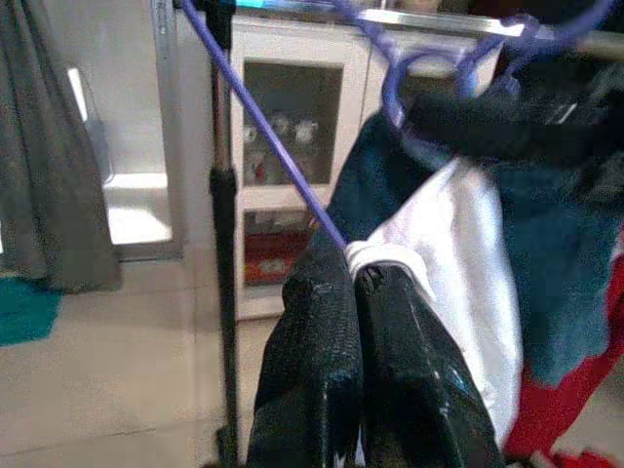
> what is distance of the point at <79, 166> to the camera
Report lengths in centimeters. Leave out the unit.
107.9
> Give me the range from the camera to the point at <174, 446>. Report lengths in centimeters. Leave out the unit.
90.7
> Need the farther of the point at <27, 187> and the point at <217, 120> from the camera.
point at <27, 187>
